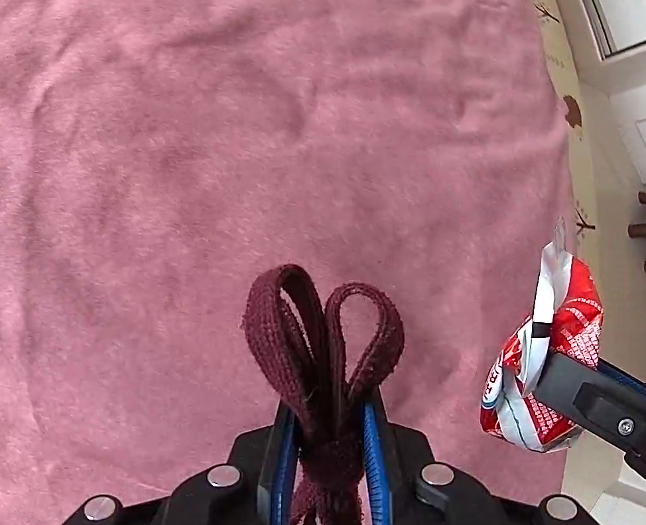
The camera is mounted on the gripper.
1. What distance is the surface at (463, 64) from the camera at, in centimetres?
25.5 centimetres
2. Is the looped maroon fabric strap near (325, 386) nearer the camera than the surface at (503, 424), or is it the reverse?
The looped maroon fabric strap near (325, 386)
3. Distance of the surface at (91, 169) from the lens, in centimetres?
16.8 centimetres
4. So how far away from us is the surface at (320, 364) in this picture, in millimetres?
100 millimetres
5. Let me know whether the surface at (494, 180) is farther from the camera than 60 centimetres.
No
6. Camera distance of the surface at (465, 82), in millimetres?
254 millimetres
